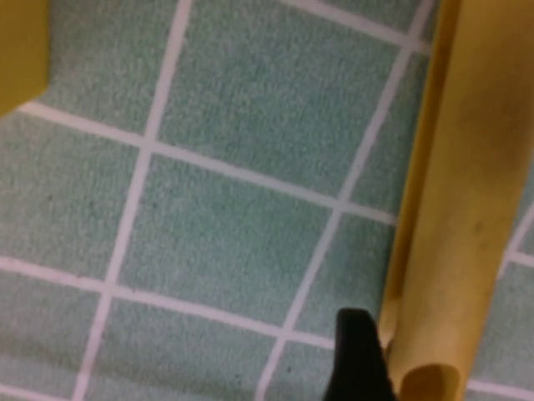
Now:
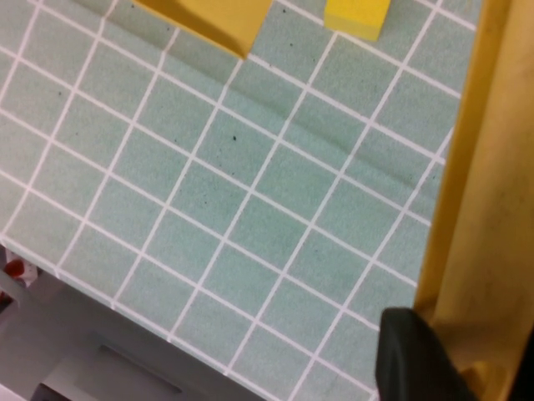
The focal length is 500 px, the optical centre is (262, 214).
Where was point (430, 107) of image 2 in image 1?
[244, 231]
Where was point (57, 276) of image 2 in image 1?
out of view
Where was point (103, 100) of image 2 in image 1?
out of view
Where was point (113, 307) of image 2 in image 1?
out of view
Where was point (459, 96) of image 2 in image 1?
[309, 195]
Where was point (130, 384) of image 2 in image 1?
out of view
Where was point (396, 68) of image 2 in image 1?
[132, 151]
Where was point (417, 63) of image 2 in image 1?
[183, 129]
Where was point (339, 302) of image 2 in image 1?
out of view
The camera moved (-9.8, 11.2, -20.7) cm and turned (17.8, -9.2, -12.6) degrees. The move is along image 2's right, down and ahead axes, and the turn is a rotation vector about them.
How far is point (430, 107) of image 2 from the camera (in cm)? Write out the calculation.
Match in image 1: (244, 231)
Lens distortion: small
Without the rotation = (244, 231) rotated by (-17.8, 9.2, 12.6) degrees = (304, 398)
Disparity in y = 398 - 107 = 291 px
Pixels from centre = 398 - 214 = 184 px
Depth = (focal length * move down - pixels from centre * move ahead) / disparity = (500 * 11.2 - 184 * (-20.7)) / 291 = (5600 - (-3808.8)) / 291 = 9408.8 / 291 = 32.3 cm
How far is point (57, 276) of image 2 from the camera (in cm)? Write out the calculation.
Match in image 1: out of view, so can't triangulate
Estimated depth ≈ 37.1 cm
